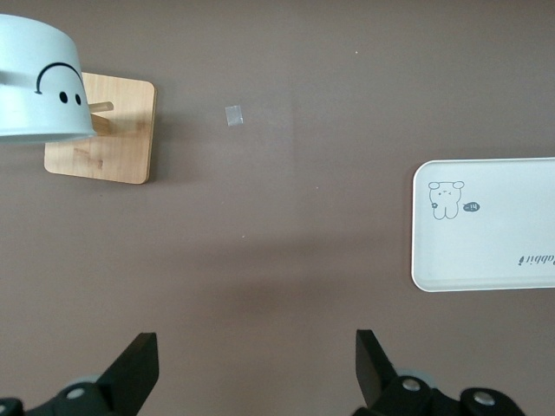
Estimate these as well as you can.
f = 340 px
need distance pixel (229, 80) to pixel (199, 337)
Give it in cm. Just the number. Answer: 42.6
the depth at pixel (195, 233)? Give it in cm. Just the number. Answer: 54.9
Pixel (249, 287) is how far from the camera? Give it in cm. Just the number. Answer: 56.1
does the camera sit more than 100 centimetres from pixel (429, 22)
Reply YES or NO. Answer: NO
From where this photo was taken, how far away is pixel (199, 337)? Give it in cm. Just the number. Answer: 56.9
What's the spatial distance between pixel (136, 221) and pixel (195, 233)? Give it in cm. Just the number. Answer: 9.8
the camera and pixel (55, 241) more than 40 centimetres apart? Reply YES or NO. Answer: YES
